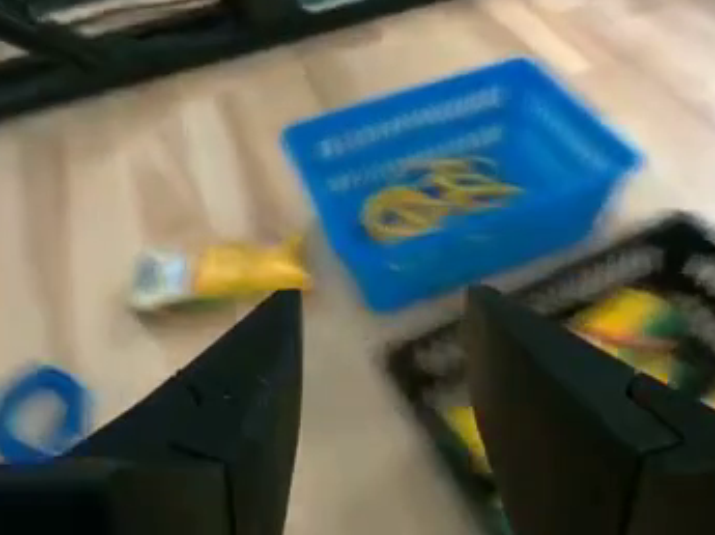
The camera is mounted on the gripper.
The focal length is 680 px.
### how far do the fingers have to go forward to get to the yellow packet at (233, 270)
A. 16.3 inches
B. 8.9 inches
B.

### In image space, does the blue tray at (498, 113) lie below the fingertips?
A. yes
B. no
B.

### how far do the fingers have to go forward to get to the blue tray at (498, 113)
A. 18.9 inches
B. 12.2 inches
B.

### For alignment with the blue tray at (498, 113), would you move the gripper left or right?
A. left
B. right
B.

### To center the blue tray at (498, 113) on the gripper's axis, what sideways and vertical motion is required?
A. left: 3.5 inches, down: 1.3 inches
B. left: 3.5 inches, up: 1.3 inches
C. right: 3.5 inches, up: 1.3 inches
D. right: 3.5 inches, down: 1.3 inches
D.

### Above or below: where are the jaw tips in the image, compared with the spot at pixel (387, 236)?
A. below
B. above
A.

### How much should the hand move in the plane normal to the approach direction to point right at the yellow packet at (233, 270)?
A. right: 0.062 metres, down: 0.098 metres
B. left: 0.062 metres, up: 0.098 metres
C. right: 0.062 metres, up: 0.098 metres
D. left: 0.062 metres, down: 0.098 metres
D.

